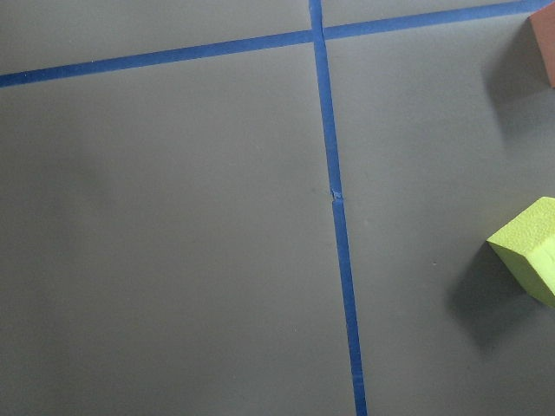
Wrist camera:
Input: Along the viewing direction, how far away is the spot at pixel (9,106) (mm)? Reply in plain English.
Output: 340 millimeters from the camera.
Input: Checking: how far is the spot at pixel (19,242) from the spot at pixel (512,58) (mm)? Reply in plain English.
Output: Roughly 445 millimeters.
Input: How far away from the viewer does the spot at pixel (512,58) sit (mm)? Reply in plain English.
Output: It's roughly 327 millimeters from the lens.
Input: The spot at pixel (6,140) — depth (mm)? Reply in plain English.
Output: It's 343 millimeters away.
